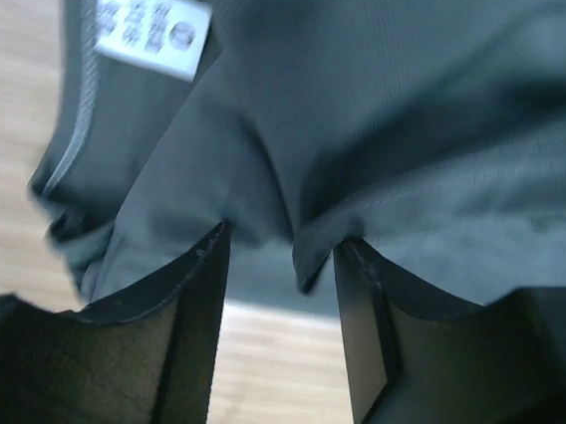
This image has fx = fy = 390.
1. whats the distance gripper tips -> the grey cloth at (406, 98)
I'd put it at 6.6 cm.
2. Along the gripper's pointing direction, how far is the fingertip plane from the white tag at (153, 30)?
Roughly 2.9 cm.
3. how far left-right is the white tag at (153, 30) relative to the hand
I'd say 3.8 cm left.
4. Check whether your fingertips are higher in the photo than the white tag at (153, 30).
No.
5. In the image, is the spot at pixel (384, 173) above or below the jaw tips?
The spot at pixel (384, 173) appears above the jaw tips in the image.
